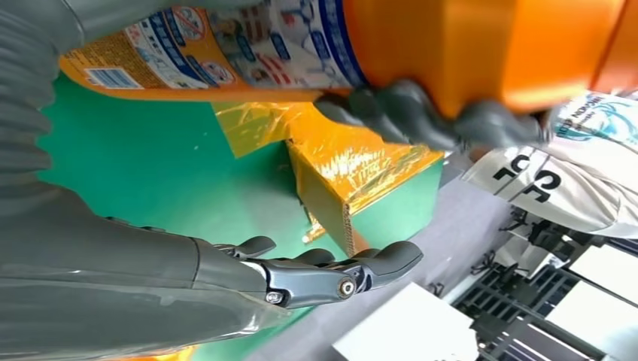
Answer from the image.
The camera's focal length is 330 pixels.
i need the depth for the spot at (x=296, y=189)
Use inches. 17.8 inches
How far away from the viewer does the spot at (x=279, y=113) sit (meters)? 0.380 meters
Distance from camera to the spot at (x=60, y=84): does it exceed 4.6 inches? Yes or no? Yes
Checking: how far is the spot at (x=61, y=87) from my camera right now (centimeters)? 24.9 centimeters
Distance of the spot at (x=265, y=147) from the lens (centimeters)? 39.1 centimeters
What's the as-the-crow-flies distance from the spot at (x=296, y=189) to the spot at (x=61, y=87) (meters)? 0.277 meters
